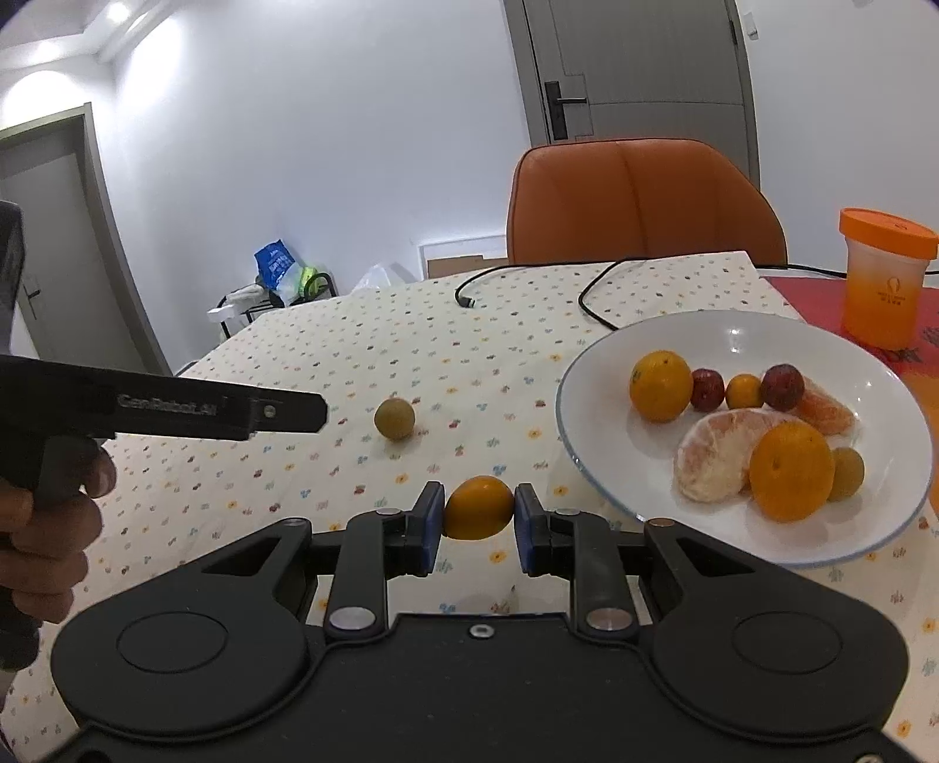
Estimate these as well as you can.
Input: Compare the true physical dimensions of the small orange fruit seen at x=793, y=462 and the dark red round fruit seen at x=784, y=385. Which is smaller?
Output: dark red round fruit
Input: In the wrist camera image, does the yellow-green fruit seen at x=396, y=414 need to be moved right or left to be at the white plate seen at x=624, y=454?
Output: right
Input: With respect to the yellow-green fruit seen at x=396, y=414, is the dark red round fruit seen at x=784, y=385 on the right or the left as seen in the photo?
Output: right
